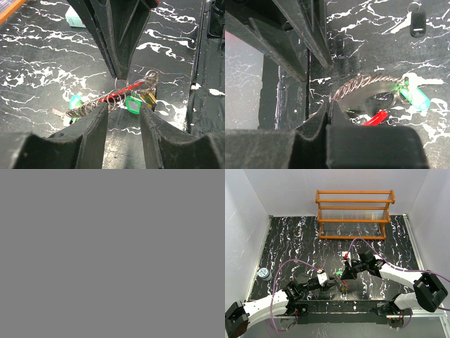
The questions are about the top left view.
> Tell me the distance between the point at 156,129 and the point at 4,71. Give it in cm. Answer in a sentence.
The real-world distance between the point at 156,129 and the point at 4,71 is approximately 36 cm.
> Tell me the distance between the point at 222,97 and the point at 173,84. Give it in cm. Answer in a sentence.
The real-world distance between the point at 222,97 and the point at 173,84 is approximately 8 cm.
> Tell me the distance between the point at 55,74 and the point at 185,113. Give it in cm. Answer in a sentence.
The real-world distance between the point at 55,74 and the point at 185,113 is approximately 25 cm.
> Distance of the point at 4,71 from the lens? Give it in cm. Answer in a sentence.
The camera sees the point at 4,71 at a depth of 34 cm.
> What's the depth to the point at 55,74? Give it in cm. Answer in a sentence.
The z-distance from the camera to the point at 55,74 is 32 cm.
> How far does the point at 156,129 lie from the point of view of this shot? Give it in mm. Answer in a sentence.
The camera sees the point at 156,129 at a depth of 78 mm.
